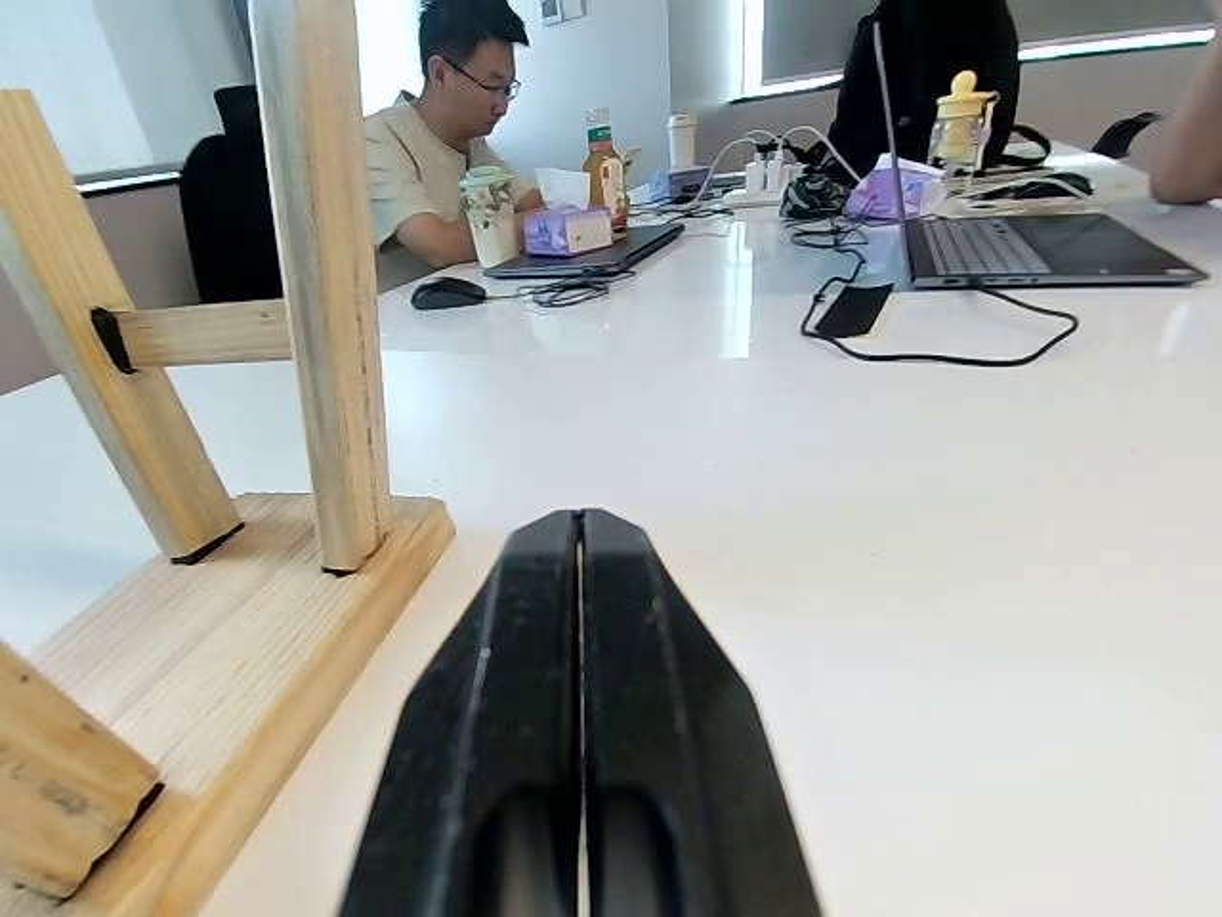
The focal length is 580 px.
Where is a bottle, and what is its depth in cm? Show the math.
Pixel: (604, 163)
Opposite edges: (592, 109), (616, 233)
Apparent span = sqrt((616 - 592)**2 + (233 - 109)**2) = 126 px
Actual span ~ 19.8 cm
Distance = focal length * actual span / apparent span = 580 * 19.8 / 126 = 91.1 cm
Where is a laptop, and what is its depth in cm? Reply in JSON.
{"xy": [642, 239], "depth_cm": 94.6}
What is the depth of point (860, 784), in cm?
18.7
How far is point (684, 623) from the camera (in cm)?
6.8
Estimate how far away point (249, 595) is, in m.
0.254
